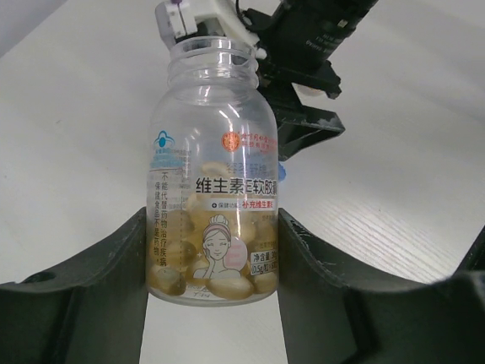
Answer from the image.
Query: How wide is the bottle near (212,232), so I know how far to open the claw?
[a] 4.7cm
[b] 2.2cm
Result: a
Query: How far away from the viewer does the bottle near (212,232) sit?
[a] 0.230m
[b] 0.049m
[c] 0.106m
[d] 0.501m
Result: c
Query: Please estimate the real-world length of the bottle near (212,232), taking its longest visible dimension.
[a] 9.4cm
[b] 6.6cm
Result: a
